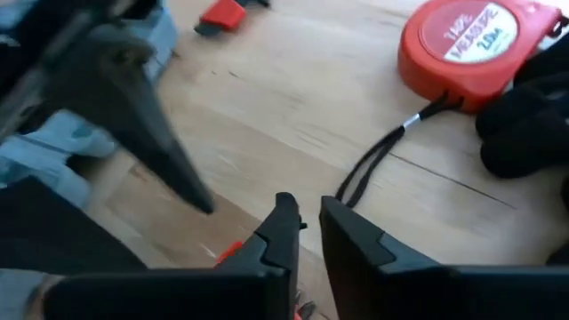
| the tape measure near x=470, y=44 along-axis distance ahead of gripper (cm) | 5.0 |
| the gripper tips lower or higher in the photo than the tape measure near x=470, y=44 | lower |
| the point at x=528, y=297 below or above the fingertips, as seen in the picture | below |
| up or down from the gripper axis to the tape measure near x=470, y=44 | up |
